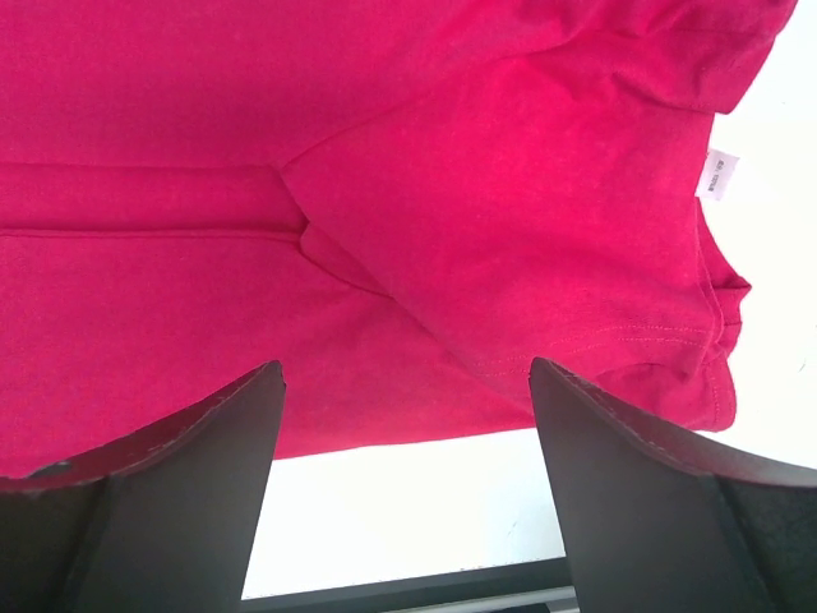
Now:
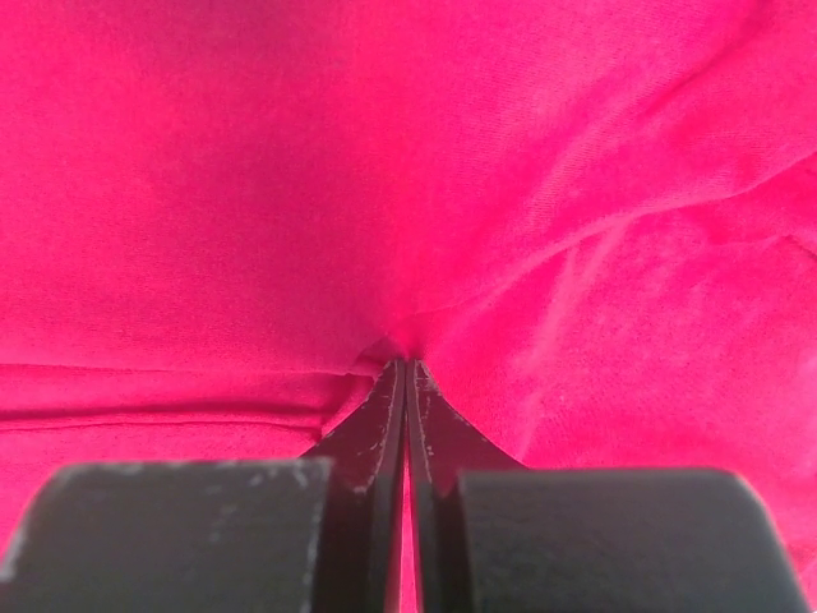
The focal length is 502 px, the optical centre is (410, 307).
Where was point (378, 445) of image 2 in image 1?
on the gripper
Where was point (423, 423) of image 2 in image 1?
on the gripper
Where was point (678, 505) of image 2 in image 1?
on the gripper
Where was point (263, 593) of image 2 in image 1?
on the gripper
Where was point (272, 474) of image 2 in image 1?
on the gripper
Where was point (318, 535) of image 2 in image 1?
on the gripper
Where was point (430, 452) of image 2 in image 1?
on the gripper
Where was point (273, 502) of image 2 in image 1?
on the gripper
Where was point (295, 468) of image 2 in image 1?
on the gripper
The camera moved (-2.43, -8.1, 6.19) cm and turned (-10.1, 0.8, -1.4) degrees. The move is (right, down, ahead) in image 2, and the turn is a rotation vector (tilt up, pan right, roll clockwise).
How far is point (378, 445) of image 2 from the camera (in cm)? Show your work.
In image 1: it moves with the camera, so can't triangulate
Depth ≈ 8.5 cm
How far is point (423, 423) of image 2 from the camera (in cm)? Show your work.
In image 1: it moves with the camera, so can't triangulate
Depth ≈ 9.5 cm
